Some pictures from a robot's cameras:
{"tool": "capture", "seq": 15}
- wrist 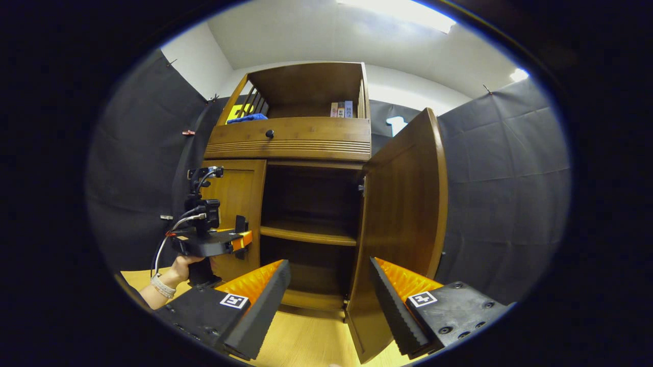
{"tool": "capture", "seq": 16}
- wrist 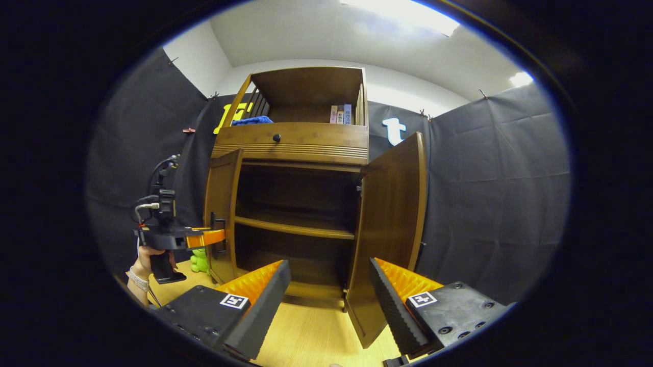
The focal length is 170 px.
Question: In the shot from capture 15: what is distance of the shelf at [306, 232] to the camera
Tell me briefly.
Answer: 49.0 centimetres from the camera.

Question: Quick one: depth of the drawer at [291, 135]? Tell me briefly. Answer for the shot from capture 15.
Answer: 44.3 centimetres, roughly.

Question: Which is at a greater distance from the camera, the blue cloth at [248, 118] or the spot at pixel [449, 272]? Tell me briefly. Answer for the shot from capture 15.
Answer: Looks like the spot at pixel [449, 272].

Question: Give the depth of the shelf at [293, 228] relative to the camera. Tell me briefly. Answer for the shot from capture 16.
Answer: Maybe 50.7 centimetres.

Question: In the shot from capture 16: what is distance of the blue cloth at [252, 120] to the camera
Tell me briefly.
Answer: Somewhere near 54.9 centimetres.

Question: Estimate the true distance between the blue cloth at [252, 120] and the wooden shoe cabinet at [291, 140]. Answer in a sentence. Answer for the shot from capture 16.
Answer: I'd say 22.9 centimetres.

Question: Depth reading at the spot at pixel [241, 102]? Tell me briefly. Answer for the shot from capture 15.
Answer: Looks like 96.0 centimetres.

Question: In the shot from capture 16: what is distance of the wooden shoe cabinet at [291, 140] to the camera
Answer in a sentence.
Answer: That's 49.2 centimetres.

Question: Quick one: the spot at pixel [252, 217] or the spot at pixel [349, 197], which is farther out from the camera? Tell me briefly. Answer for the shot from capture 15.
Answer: The spot at pixel [349, 197].

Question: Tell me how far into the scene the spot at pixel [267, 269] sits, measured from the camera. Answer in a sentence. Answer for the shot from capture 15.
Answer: I'd say 11.7 centimetres.

